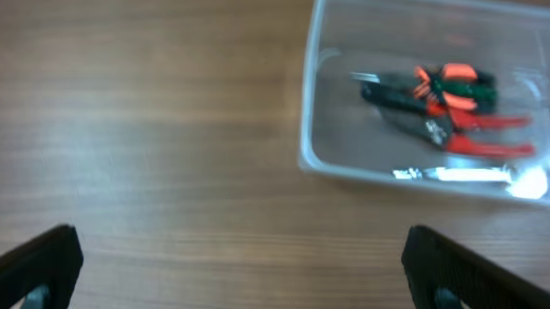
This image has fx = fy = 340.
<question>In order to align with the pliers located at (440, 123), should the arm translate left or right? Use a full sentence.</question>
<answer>Aligning the TCP with the pliers located at (440, 123) requires a shift to the right.</answer>
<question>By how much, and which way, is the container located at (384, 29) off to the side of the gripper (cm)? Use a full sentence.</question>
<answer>Measured sideways from the fingers, the position of the container located at (384, 29) is 17.2 cm right.</answer>
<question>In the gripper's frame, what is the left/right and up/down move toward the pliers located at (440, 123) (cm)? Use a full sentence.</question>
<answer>To center the pliers located at (440, 123) on the tool axis, the gripper moves 21.9 cm right and 10.0 cm down.</answer>
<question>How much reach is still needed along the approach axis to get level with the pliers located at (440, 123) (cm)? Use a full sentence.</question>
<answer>Moving straight along its axis, the tool tip reaches the level of the pliers located at (440, 123) after 27.3 cm.</answer>
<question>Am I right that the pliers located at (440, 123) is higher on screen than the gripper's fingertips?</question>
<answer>Yes.</answer>
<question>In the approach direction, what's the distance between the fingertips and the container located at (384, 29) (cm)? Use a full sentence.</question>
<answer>The fingertips would come level with the container located at (384, 29) after a forward move of 36.3 cm.</answer>
